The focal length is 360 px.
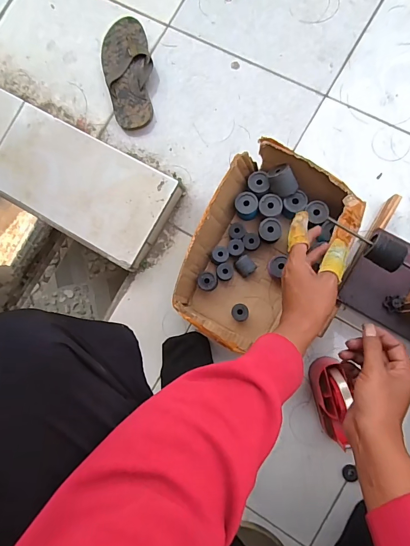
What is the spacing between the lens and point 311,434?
0.69 m

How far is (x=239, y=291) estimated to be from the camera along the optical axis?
0.73 meters

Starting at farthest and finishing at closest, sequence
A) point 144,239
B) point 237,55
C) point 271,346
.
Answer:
point 237,55 > point 144,239 > point 271,346

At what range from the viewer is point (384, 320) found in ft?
2.06

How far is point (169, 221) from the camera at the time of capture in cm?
76.7

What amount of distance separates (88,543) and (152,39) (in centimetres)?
93.2

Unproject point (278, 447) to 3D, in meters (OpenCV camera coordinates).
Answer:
(0.145, 0.342, 0.701)

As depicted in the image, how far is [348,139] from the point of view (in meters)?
0.74

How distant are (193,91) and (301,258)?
51.6cm

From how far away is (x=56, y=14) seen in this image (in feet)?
2.87

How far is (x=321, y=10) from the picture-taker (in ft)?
2.56

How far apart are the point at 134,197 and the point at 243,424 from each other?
0.53 meters

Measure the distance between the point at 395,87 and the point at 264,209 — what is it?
0.39m

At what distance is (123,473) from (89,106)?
800mm

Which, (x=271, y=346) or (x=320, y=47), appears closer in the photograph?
(x=271, y=346)

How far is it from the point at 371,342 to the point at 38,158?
741 mm

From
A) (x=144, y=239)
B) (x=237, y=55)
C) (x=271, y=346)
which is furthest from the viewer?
(x=237, y=55)

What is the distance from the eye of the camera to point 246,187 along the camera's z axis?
0.71 metres

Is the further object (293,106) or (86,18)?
(86,18)

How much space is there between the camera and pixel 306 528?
0.67m

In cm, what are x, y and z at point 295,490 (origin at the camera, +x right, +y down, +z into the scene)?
(17.4, 41.7, 68.4)

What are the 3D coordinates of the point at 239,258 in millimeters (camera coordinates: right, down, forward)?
(68, -29, 708)

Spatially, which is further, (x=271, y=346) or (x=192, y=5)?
(x=192, y=5)
